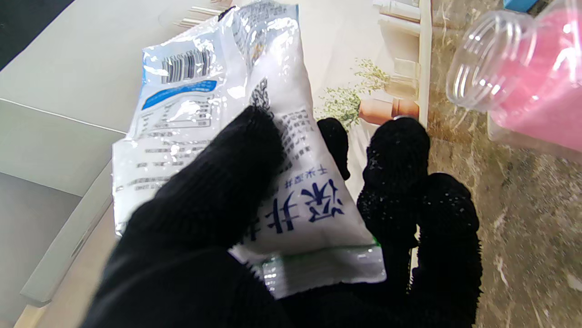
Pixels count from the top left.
**Question:** How far off is pixel [88, 270] from whoever took this picture (metres)?
**Answer:** 0.448

**Question:** Please report the distance between the lens and pixel [91, 144]. [metres]
**Answer:** 0.562

**Question:** Depth estimate for the seasoning bottle at pixel [523, 77], please. [metres]
**Answer:** 0.113

**Question:** Compute the depth of pixel [402, 28] in camera coordinates. [metres]
**Answer:** 0.782

